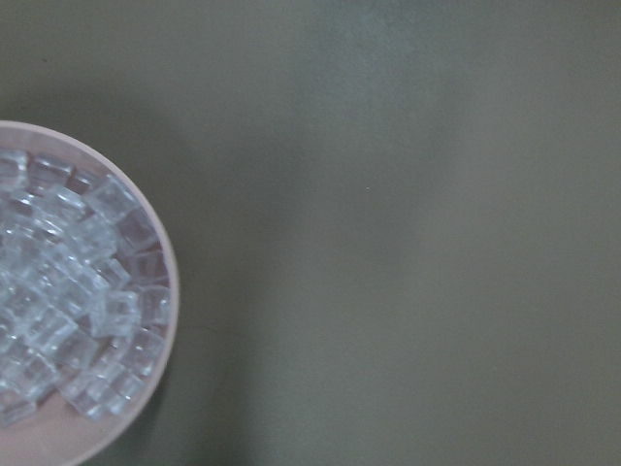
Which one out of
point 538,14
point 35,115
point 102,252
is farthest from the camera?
point 538,14

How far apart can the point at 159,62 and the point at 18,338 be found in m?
0.217

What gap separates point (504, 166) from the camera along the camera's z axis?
357 millimetres

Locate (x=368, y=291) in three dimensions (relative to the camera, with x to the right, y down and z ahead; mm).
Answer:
(45, 47, 349)

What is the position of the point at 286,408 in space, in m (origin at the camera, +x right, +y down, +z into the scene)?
(-0.018, 0.136, 0.344)

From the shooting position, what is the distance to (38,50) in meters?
0.339

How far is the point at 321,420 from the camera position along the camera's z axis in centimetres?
34.6

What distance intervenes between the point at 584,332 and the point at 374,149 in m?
0.225

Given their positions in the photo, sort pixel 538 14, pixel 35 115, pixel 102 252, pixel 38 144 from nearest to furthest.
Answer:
pixel 38 144 < pixel 102 252 < pixel 35 115 < pixel 538 14

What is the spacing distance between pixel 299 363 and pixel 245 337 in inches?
1.81

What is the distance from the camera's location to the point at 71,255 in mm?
279

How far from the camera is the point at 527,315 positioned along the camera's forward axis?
0.356 metres

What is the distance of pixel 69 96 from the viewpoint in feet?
1.112

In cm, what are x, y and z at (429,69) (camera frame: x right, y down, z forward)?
(9.4, -12.9, 35.5)

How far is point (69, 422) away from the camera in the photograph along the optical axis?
0.975 feet

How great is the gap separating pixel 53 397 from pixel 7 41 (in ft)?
0.868

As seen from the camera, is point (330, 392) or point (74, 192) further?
point (330, 392)

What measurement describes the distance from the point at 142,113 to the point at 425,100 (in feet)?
0.723

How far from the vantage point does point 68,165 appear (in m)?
0.276

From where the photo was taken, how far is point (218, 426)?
34.1 cm

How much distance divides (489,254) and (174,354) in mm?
257

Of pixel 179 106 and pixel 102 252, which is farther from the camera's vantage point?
pixel 179 106

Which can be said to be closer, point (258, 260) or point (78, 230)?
point (78, 230)
